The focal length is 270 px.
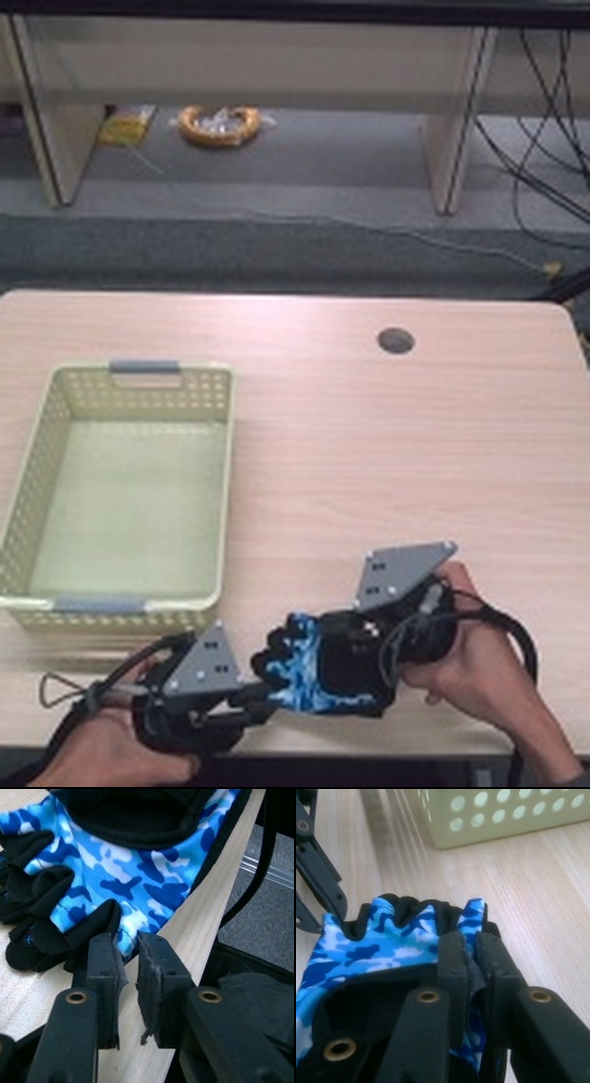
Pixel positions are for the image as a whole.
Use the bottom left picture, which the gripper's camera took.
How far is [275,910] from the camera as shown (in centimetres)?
118.2

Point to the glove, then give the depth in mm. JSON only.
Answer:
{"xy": [121, 868], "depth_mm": 114}

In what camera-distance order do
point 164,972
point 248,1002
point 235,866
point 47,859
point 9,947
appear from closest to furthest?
1. point 164,972
2. point 47,859
3. point 9,947
4. point 235,866
5. point 248,1002

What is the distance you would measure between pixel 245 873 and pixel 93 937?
124.3cm

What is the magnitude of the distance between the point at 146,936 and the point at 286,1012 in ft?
0.663

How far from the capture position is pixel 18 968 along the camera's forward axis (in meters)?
0.114

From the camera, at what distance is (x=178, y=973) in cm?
7.3

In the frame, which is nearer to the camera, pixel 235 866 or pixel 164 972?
pixel 164 972

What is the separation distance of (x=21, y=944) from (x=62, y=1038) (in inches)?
3.12

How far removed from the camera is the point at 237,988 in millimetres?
234

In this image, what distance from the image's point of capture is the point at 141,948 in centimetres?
9.0

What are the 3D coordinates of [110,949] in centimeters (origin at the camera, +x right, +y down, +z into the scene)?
(-1.2, 0.4, 8.3)

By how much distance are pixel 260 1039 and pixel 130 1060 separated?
6.9 centimetres

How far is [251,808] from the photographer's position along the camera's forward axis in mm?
229

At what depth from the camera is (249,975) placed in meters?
0.250

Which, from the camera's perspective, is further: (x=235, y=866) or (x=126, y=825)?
(x=235, y=866)

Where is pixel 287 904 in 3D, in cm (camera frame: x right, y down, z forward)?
(58.1, -13.2, 122.0)

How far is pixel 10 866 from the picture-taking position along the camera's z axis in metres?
0.094
